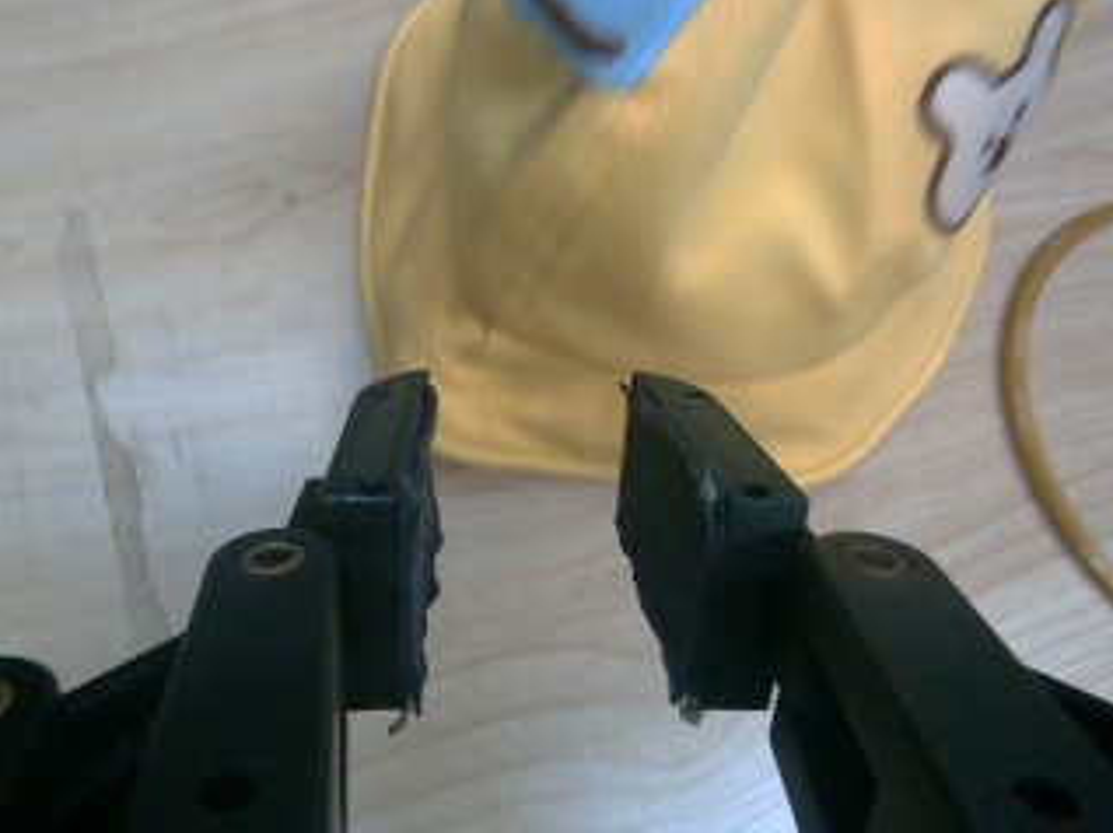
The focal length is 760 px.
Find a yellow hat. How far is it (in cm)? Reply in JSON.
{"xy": [701, 218], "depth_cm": 14.1}
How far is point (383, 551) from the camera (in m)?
0.077
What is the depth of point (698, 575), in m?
0.079
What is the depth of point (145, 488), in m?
0.198
